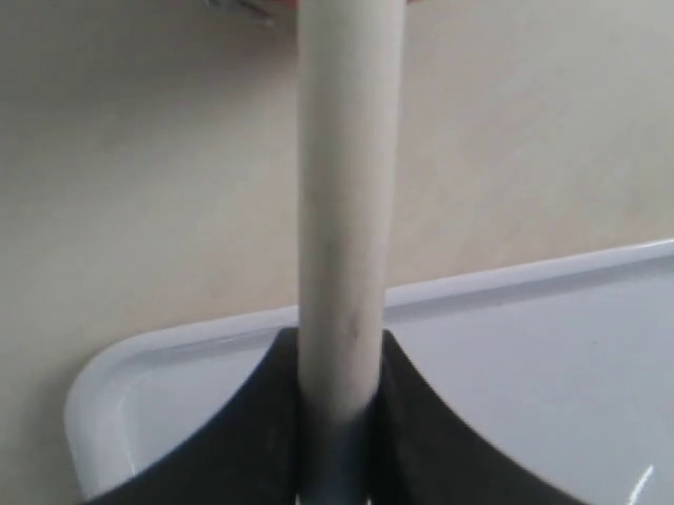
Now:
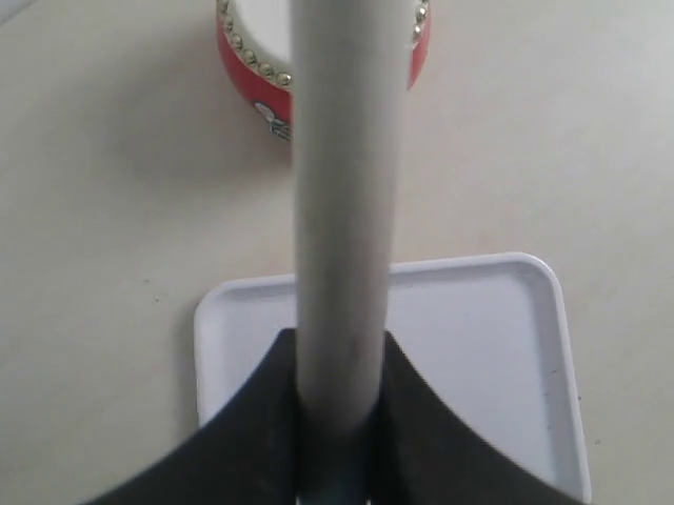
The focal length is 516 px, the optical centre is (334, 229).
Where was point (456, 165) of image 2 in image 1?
[601, 57]
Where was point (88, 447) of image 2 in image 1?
out of view
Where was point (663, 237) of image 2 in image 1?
out of view
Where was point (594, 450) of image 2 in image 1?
out of view
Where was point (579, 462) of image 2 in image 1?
out of view
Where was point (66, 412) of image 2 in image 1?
out of view
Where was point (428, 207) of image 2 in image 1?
[539, 149]
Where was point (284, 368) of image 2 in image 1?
on the gripper
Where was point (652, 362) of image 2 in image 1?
out of view
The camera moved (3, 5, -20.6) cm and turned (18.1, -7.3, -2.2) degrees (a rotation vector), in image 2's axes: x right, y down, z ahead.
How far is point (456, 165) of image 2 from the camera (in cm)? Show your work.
Match in image 1: (601, 57)
Lens distortion: small
With the camera's turn undone = (601, 57) rotated by (-18.1, 7.3, 2.2) degrees = (678, 231)
Disparity in x = 678 - 456 = 222 px
Pixels from centre = 678 - 334 = 344 px
Depth = (focal length · move right - pixels from centre · move ahead) / disparity = (516 · 3 - 344 · (-20.6)) / 222 = (1548 - (-7086.4)) / 222 = 8634.4 / 222 = 38.9 cm
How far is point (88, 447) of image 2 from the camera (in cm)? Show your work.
Match in image 1: out of view, so can't triangulate
Depth ≈ 36.3 cm
